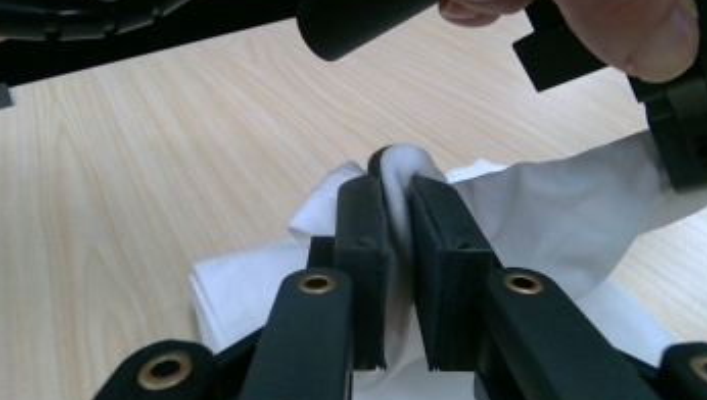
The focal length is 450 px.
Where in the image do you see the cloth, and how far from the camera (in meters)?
(552,209), 0.149 meters

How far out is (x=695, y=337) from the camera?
20.6 cm

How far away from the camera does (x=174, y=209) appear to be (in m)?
0.270

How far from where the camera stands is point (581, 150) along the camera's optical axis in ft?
1.020

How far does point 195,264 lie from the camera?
0.765ft

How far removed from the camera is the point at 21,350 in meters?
0.204

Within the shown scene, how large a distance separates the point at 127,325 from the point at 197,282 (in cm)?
3.6

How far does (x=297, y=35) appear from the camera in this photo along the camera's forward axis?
1.503 ft

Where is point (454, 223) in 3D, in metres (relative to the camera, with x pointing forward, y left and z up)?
(0.083, -0.019, -0.004)

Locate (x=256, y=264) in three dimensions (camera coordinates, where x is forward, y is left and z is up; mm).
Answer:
(227, 49, -33)

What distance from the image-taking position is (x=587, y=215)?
5.91 inches

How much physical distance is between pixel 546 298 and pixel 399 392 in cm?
13.6

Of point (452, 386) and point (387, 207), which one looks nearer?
point (387, 207)

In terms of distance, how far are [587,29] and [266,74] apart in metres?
0.342

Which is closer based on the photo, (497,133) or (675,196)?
(675,196)

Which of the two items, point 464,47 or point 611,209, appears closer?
point 611,209

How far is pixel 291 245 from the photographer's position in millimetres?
230

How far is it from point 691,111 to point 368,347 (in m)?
0.114
